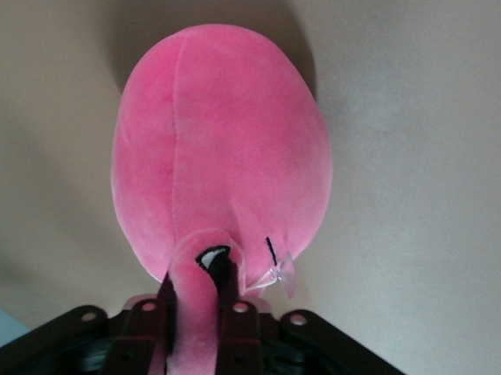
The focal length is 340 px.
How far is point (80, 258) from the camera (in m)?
0.508
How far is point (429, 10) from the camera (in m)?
0.188
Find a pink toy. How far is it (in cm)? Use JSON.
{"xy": [222, 156], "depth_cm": 15.5}
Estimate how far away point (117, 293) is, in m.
0.570
